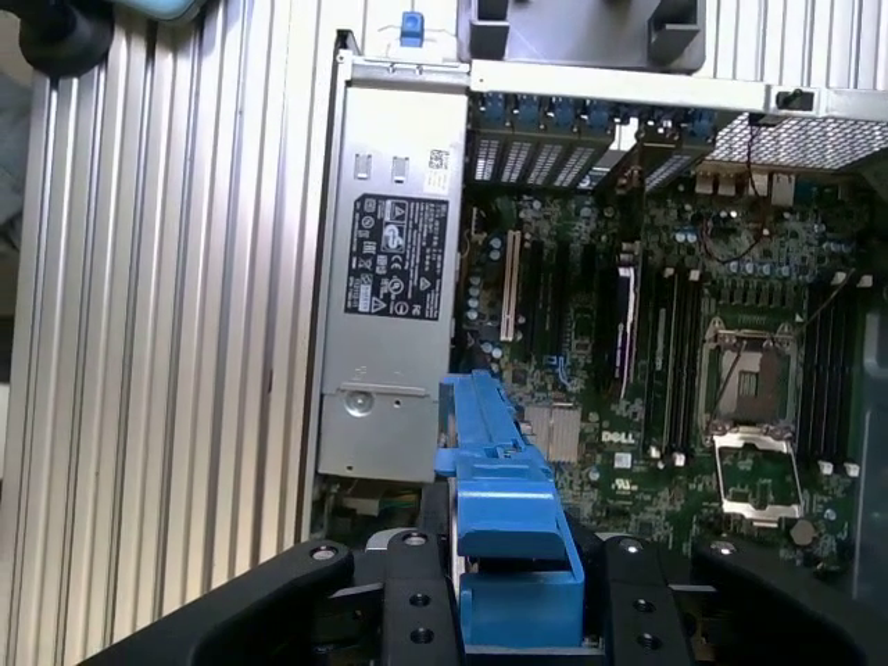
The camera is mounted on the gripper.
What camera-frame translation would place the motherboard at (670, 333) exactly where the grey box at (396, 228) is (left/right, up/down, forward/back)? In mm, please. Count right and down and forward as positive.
(-205, -54, -141)
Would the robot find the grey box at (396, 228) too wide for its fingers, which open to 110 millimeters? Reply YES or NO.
NO.
